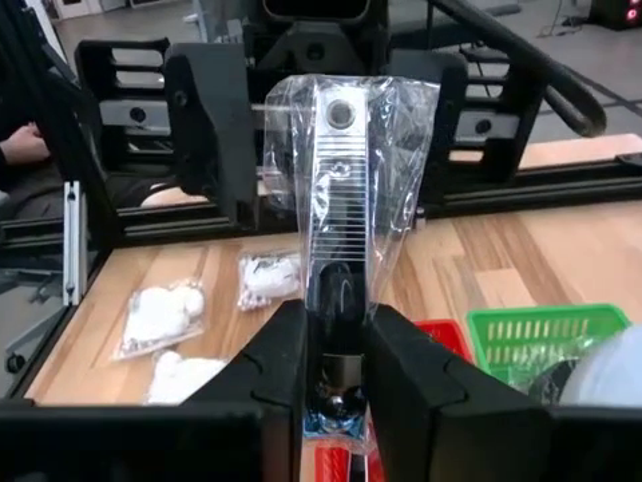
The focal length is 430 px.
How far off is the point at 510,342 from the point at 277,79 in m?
0.29

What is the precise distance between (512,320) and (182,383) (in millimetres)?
278

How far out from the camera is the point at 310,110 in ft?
0.32

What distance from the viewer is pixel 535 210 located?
551 millimetres

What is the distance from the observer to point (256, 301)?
18.07 inches

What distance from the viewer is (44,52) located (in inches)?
17.23

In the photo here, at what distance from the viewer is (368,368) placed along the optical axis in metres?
0.09

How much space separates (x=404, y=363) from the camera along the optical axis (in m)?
0.07

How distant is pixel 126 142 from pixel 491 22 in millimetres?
154

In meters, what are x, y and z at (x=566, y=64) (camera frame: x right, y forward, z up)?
(1.992, 3.632, 1.433)

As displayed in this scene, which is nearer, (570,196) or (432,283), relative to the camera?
(432,283)

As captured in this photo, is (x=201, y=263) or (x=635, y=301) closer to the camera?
(x=635, y=301)

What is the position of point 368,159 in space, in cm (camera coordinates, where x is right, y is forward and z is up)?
(1.0, 9.7, 1.8)

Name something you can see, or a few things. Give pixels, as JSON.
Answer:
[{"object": "wrapped silvery tube", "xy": [336, 188]}]

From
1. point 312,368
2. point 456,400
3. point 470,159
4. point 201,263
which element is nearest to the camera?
point 456,400

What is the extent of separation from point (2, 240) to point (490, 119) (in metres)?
0.68

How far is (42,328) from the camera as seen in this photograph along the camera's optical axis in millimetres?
1579

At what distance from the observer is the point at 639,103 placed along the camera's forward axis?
2.91 metres
